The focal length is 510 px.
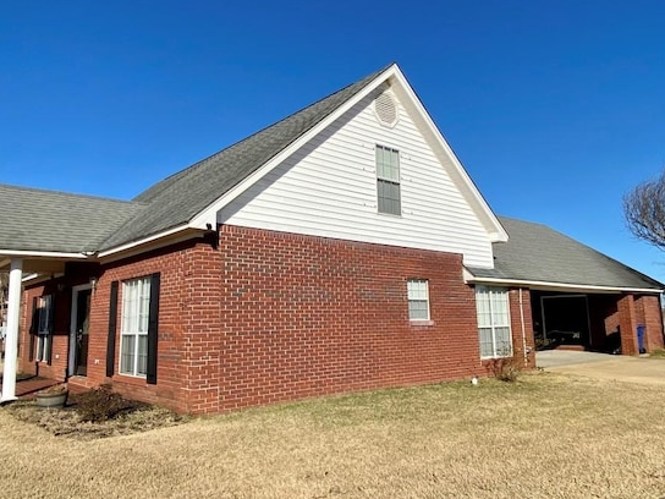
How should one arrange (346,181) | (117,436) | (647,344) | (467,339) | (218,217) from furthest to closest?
(647,344), (467,339), (346,181), (218,217), (117,436)

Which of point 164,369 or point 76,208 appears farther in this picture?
point 76,208

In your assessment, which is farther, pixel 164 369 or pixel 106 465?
pixel 164 369

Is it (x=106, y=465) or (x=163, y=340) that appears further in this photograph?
(x=163, y=340)

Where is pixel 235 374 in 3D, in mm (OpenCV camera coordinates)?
(-1682, 2164, 8833)

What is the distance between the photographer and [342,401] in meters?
9.62

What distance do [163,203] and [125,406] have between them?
5.27m

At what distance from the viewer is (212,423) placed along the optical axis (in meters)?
7.81

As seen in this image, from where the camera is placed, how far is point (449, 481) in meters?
5.12

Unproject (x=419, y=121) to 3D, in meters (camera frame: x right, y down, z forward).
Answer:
(2.23, -3.27, 12.96)

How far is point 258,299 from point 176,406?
2274 mm

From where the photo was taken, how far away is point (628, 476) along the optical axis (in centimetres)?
532

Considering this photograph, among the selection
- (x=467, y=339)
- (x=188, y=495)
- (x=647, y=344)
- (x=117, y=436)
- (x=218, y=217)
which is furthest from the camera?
(x=647, y=344)

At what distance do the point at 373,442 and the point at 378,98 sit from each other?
835 cm

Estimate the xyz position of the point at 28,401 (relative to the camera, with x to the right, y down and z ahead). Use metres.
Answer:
(-6.04, 3.02, 10.09)

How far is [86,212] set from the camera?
12.9m

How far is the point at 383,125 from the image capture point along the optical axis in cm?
1228

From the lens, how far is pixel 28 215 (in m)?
11.6

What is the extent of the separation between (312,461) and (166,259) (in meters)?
5.11

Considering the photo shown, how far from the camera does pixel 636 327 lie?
21.5m

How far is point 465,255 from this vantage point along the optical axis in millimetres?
14036

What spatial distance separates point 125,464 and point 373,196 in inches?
305

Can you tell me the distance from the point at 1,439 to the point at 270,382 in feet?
13.6
